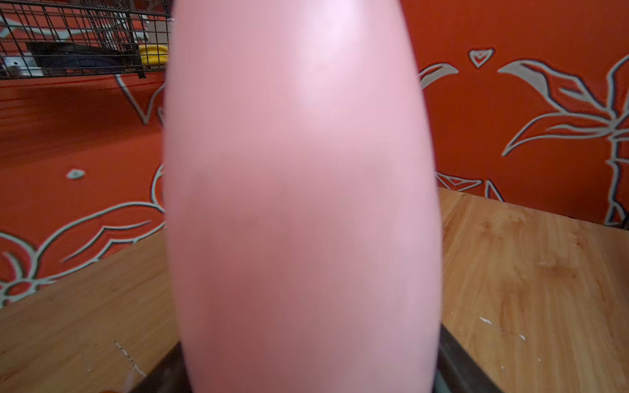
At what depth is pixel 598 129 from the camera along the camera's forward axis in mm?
386

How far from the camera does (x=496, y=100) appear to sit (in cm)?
45.8

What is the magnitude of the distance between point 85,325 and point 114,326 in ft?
0.122

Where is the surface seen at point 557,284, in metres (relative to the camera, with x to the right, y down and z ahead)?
(0.312, 0.105, 0.290)

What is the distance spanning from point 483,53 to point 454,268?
404 millimetres

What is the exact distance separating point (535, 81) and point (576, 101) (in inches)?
2.84

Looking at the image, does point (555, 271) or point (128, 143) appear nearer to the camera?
point (555, 271)

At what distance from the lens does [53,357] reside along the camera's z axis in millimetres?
275

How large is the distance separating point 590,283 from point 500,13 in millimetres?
437

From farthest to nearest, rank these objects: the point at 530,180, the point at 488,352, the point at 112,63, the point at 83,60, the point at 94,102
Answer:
1. the point at 530,180
2. the point at 94,102
3. the point at 112,63
4. the point at 83,60
5. the point at 488,352

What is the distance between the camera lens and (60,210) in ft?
1.187

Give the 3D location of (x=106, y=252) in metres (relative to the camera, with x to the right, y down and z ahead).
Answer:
(-0.353, 0.088, 0.417)

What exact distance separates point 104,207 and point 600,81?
0.847 metres

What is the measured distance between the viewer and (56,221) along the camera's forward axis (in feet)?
1.189

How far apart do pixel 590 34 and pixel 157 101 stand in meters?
0.742

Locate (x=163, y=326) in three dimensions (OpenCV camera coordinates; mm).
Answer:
(-180, 145, 295)

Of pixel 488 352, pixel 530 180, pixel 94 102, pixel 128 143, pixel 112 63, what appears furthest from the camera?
pixel 530 180

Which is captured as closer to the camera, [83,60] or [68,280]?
[83,60]

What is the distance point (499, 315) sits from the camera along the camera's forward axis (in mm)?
265

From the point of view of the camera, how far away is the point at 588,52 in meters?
0.359

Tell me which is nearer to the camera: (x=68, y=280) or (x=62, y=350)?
(x=62, y=350)

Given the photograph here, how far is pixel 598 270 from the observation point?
0.301m

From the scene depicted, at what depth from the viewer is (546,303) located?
0.889 feet
